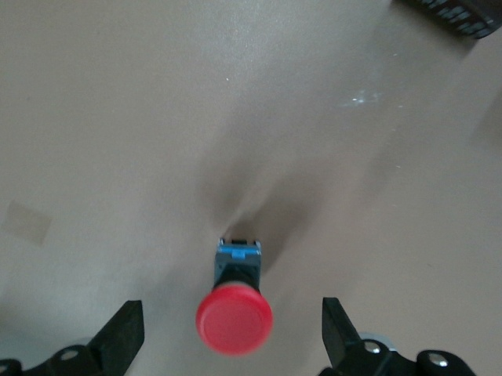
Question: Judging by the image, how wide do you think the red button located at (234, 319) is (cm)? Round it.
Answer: 4 centimetres

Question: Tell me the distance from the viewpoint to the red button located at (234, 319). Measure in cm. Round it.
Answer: 15 centimetres

